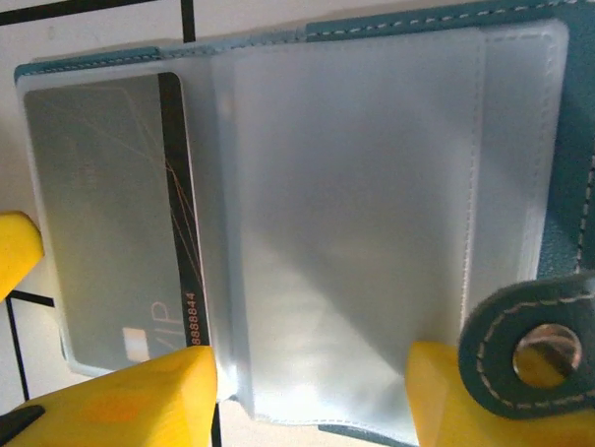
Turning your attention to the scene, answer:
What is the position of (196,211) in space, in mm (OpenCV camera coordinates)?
(-26, -3, 100)

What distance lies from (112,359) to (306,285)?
7.3 centimetres

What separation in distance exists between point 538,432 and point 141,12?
0.129 metres

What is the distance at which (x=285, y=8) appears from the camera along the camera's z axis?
9.1 centimetres

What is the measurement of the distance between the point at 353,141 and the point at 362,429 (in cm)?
7.6

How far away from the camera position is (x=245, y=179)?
9.2 centimetres

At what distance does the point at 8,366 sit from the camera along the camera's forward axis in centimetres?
17.2

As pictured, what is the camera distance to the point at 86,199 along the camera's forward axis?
0.112 meters

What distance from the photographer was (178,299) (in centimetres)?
10.7

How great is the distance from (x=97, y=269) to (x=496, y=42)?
116mm

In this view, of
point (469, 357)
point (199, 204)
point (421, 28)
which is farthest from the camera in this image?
point (199, 204)

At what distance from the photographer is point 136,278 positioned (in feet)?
0.366

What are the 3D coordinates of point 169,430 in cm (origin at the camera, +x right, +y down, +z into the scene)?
(-2.2, 3.5, 6.6)

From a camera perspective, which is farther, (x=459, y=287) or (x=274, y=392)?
(x=274, y=392)

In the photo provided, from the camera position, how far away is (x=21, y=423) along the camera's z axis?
0.061 meters

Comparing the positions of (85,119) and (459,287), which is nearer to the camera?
(459,287)

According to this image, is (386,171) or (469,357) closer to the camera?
(469,357)

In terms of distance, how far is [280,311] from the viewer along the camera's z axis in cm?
9.7

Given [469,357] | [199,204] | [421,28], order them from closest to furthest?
[469,357] → [421,28] → [199,204]

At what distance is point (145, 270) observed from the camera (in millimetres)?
110

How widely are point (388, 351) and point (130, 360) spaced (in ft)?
0.260

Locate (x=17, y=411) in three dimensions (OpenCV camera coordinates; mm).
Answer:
(-47, 31, 65)

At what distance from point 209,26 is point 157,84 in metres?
0.021
